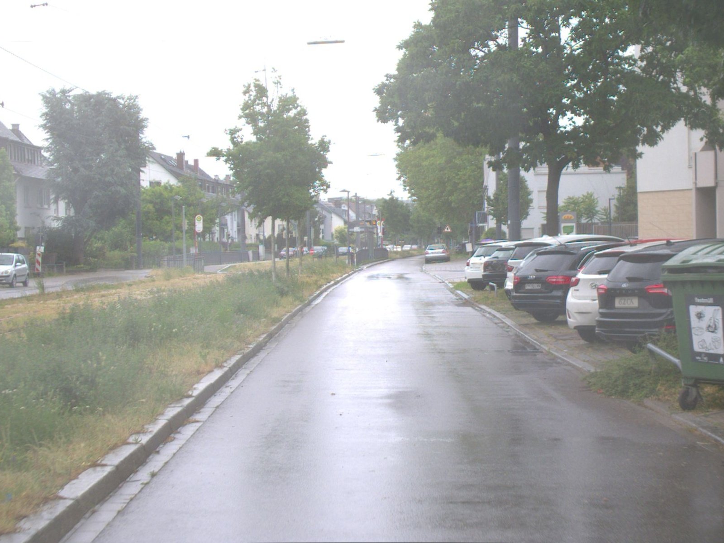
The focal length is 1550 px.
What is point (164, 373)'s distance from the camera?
1595 cm

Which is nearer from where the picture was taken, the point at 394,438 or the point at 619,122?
the point at 394,438

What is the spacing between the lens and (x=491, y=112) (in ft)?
135

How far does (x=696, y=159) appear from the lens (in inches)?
2354

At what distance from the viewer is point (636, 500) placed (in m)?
9.14

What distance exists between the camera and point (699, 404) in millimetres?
13501

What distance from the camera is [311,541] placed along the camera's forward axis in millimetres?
7925

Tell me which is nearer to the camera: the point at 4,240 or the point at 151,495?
the point at 151,495

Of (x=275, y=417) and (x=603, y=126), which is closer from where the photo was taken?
(x=275, y=417)

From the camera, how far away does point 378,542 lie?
7.92 meters

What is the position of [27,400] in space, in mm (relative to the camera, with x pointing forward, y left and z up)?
(11080, 2386, -914)

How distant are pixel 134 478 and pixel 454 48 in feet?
110

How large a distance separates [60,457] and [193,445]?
183 centimetres

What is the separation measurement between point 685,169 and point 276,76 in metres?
23.2

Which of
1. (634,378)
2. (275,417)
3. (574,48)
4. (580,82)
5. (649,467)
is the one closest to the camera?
(649,467)

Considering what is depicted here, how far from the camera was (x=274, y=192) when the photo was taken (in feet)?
140

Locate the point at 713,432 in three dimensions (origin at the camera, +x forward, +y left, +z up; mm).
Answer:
(12476, -2834, -1291)

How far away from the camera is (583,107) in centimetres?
4155

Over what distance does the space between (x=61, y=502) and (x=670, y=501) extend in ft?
11.5

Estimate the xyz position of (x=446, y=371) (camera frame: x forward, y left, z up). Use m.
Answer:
(18.46, -1.00, -1.19)

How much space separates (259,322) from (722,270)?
12.3m

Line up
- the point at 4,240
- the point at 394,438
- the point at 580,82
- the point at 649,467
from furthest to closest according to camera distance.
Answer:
1. the point at 4,240
2. the point at 580,82
3. the point at 394,438
4. the point at 649,467

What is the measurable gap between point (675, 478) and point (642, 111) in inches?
1203
